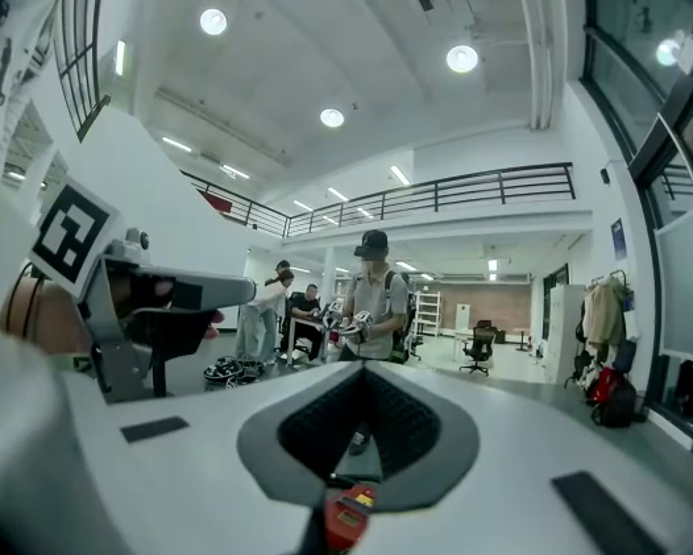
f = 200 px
dist the spot at (215,161) to the spot at (463,215) (meters)? Use a full sentence. Answer: From the spot at (215,161) to the spot at (463,215) it is 9.53 m.
Distance of the spot at (463,215) from the lens (meters)? Use a full sentence. Answer: The estimated depth of the spot at (463,215) from the camera is 3.14 m.
Can you tell if the spot at (523,117) is more than 1.9 m away from the camera? Answer yes or no. Answer: yes
Depth to the spot at (477,164), please. [meters] Use a full sentence. Answer: The picture puts the spot at (477,164) at a depth of 3.30 m.
Of the two, the spot at (215,161) and the spot at (498,98), which is closest to the camera? Use a full sentence. Answer: Between the spot at (215,161) and the spot at (498,98), the one more in the foreground is the spot at (498,98).
What's the camera depth reading for the spot at (376,207) (meters)? Use a full sentence. Answer: In this image, the depth of the spot at (376,207) is roughly 4.94 m.
Estimate depth: the spot at (320,91). [meters] Use a full sentence. Answer: Measured from the camera, the spot at (320,91) is 4.02 m away.
What's the spatial distance between the spot at (320,91) and the spot at (376,207) (meters)? Use a full sentence. Answer: The spot at (320,91) and the spot at (376,207) are 3.57 m apart.
